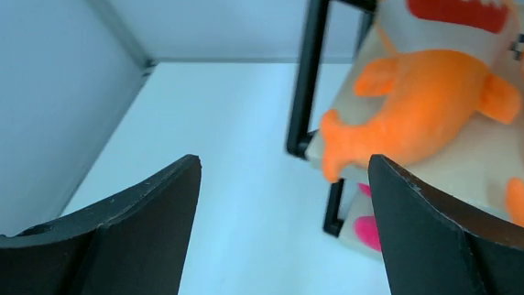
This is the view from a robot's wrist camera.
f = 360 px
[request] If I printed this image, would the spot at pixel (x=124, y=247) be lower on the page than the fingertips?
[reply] yes
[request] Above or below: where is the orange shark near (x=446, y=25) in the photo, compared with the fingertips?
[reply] above
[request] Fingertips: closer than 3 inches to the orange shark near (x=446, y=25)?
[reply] no
